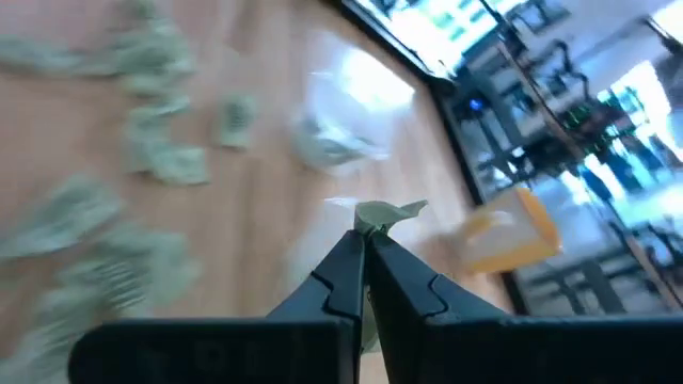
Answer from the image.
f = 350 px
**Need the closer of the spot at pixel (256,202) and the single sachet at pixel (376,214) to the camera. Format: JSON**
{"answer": "single sachet at pixel (376,214)"}

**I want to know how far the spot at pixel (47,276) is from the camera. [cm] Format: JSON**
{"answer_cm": 15.2}

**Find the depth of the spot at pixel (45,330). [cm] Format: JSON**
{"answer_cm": 13.8}

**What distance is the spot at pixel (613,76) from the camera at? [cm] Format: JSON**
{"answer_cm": 307.3}

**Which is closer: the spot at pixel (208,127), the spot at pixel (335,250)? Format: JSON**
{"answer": "spot at pixel (335,250)"}

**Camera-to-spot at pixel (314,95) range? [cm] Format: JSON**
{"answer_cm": 29.3}

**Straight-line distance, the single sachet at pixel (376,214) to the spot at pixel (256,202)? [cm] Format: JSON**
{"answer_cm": 16.6}

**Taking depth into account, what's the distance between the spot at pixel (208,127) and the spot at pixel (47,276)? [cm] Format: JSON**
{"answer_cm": 14.3}

